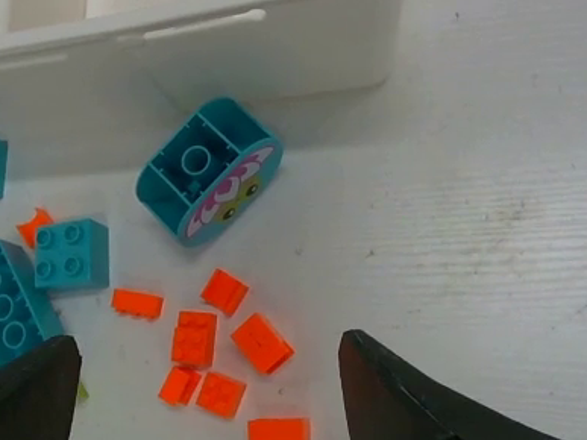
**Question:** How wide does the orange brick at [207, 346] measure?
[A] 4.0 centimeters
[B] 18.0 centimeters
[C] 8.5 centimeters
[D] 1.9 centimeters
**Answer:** D

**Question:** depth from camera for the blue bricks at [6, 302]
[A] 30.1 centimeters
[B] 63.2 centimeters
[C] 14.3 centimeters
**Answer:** A

